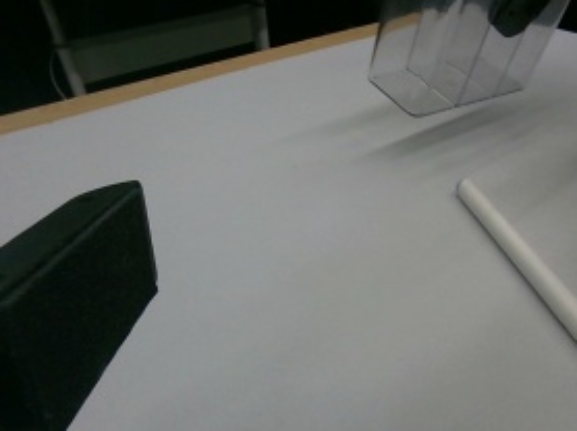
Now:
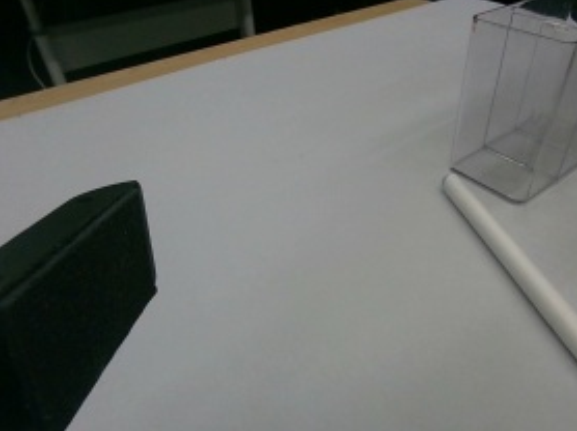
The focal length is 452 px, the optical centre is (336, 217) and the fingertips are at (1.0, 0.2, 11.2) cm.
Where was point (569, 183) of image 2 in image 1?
[571, 185]
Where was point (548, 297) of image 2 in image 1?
[560, 295]
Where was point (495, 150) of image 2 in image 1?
[504, 156]
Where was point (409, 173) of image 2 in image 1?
[422, 178]
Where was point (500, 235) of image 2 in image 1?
[512, 237]
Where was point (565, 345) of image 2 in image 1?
out of view
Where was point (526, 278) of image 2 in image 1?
[536, 276]
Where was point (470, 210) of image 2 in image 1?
[483, 213]
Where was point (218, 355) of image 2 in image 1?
[226, 355]
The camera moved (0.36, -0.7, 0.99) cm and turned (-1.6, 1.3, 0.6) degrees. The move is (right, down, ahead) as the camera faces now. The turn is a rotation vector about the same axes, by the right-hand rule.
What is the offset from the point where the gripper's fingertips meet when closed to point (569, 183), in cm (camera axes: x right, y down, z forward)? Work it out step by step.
In image 1: (571, 185)
Lens distortion: small, but the parallax is too slight for a reliable depth
Depth by eye ≈ 30.5 cm
Right of the camera = (x − centre x) × depth / focal length = (569 − 336) × 30.5 / 452 = 15.7 cm
Down from the camera = (y − centre y) × depth / focal length = (183 − 217) × 30.5 / 452 = -2.3 cm
Offset = (right, down, depth) − fingertips = (15.7, -2.3, 30.5) − (1.0, 0.2, 11.2) = (14.7, -2.5, 19.3) cm
Would closing now pinch that exact spot? no
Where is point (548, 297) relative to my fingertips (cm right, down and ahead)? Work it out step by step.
In image 1: (560, 295)
Lens distortion: small
With the camera's turn undone = (560, 295) rotated by (1.6, -1.3, -0.6) degrees = (547, 279)
Parallax in y = 279 − 297 = -18 px
Pixels from centre = 279 − 217 = 62 px
Depth = (focal length × move down − pixels from centre × move ahead) / parallax = (452 × (-0.7) − 62 × 0.99) / (-18) = (-316.4 − 61.38) / (-18) = -377.78 / (-18) = 21.0 cm
Right of the camera = (x − centre x) × depth / focal length = (548 − 336) × 21.0 / 452 = 9.8 cm
Down from the camera = (y − centre y) × depth / focal length = (297 − 217) × 21.0 / 452 = 3.7 cm
Offset = (right, down, depth) − fingertips = (9.8, 3.7, 21.0) − (1.0, 0.2, 11.2) = (8.8, 3.5, 9.8) cm
Would closing now pinch that exact spot? no
